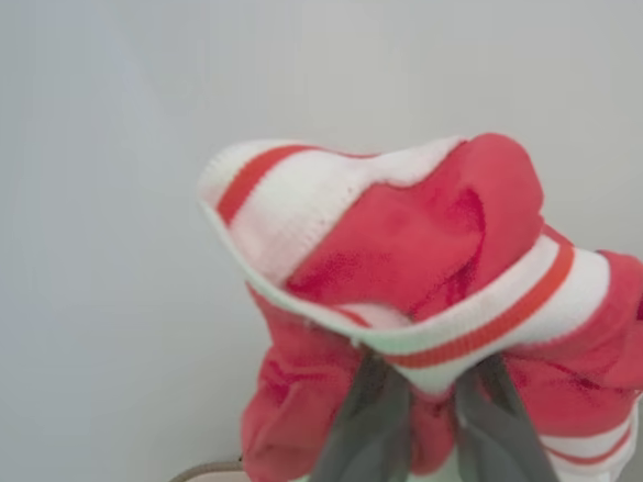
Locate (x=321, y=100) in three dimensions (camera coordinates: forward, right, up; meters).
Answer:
(0.494, 0.001, 0.126)

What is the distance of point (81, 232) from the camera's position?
0.563 meters

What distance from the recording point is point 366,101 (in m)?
0.474

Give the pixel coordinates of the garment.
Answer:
[421, 248]

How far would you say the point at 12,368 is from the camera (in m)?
0.539

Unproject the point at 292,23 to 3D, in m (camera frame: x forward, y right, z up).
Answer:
(0.457, -0.022, 0.178)

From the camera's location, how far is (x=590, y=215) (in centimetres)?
45.0

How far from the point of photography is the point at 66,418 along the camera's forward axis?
58.7 cm

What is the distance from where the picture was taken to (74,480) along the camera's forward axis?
0.603 meters

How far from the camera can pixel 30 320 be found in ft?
1.781

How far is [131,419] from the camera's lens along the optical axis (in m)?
0.640
